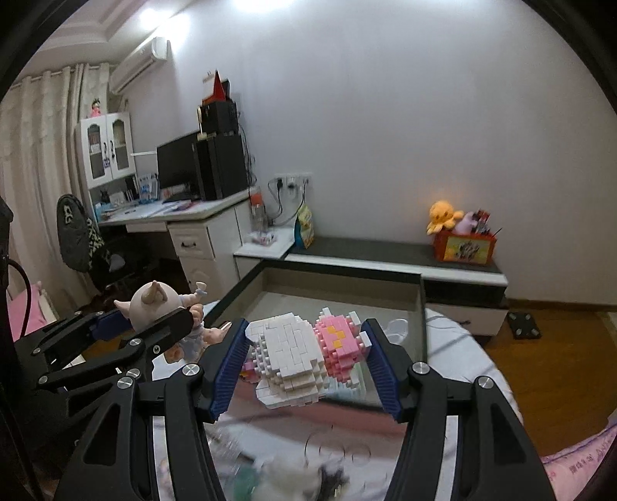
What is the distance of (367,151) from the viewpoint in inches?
43.76

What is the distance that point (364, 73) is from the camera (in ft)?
2.970

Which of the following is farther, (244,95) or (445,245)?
(244,95)

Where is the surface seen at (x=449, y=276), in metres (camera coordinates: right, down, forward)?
(0.646, 0.055, 0.914)

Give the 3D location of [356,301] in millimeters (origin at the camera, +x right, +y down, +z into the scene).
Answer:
(82, 59, 364)

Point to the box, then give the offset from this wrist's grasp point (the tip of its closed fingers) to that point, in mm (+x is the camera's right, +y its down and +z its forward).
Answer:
(339, 269), offset (56, -27, 243)

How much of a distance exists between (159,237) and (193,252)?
1.300m

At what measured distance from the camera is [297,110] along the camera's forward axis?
44.11 inches

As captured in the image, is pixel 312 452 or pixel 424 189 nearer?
pixel 312 452

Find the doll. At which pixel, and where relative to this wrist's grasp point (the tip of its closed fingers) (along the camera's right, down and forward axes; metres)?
(162, 304), offset (-0.089, -0.012, -0.002)

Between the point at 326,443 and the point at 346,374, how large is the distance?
0.146 metres

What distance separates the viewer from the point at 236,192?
129.0 centimetres

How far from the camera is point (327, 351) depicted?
10.2 cm

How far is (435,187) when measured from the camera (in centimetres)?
106.4

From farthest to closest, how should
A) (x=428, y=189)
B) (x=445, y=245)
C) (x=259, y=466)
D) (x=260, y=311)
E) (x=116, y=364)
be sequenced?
(x=428, y=189)
(x=445, y=245)
(x=260, y=311)
(x=259, y=466)
(x=116, y=364)

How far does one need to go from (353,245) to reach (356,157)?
0.477m

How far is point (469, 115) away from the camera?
811 mm

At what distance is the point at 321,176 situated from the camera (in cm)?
126.4

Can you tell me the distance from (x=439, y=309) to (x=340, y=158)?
0.921 metres
